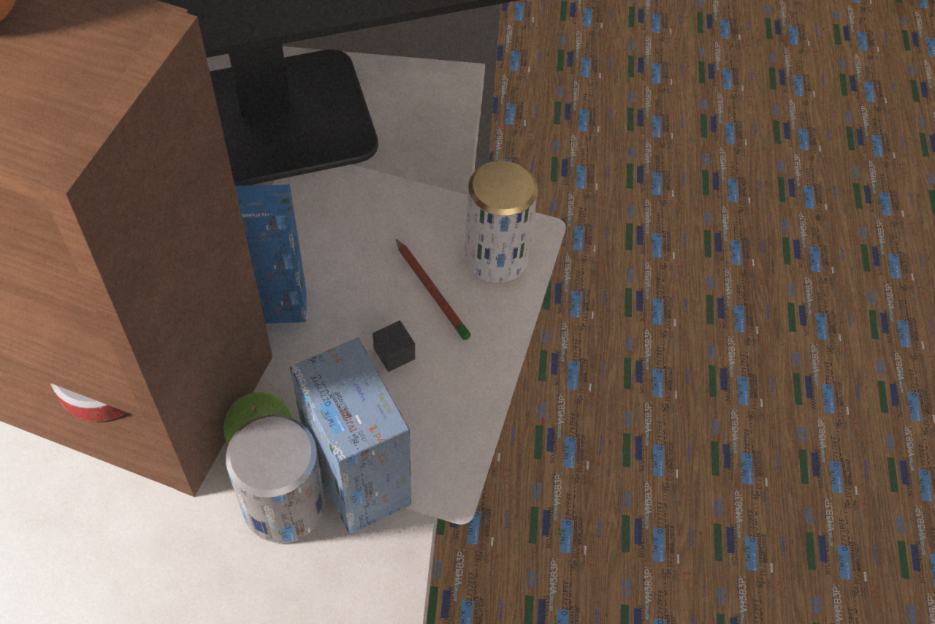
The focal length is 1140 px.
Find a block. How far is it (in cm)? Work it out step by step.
Position in the image: (394, 345)
Edges: (385, 326), (403, 364)
Size in the image = √((403 − 385)² + (364 − 326)²) = 42 px
True size ≈ 4.0 cm
Distance from the camera = focal length × true size ÷ size in the image = 1140 × 4.0 ÷ 42 = 108.6 cm
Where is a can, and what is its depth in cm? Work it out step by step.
Position in the image: (277, 478)
Edges: (234, 489), (319, 468)
Size in the image = √((319 − 234)² + (489 − 468)²) = 88 px
True size ≈ 7.0 cm
Distance from the camera = focal length × true size ÷ size in the image = 1140 × 7.0 ÷ 88 = 90.7 cm
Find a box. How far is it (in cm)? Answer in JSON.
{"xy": [355, 434], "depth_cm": 89.5}
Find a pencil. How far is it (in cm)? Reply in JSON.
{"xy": [434, 291], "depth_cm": 114.2}
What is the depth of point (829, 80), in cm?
263.9
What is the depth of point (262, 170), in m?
1.217
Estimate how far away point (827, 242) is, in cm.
238.5
